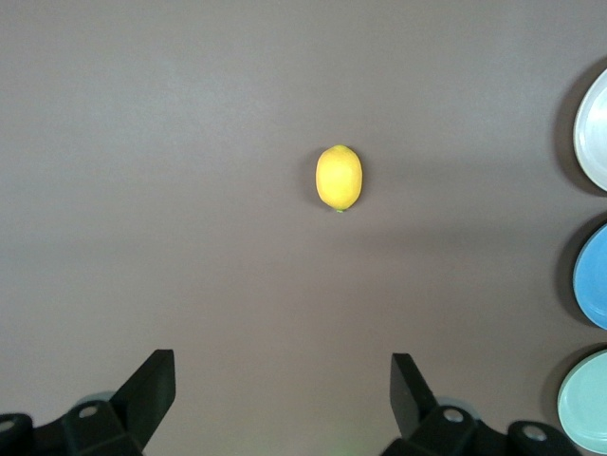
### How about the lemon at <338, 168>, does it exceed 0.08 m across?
no

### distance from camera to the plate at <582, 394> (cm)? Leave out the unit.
59.7

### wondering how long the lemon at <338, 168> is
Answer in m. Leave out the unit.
0.089

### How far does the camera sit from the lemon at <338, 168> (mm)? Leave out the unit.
476

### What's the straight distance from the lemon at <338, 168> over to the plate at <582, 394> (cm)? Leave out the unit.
55.2

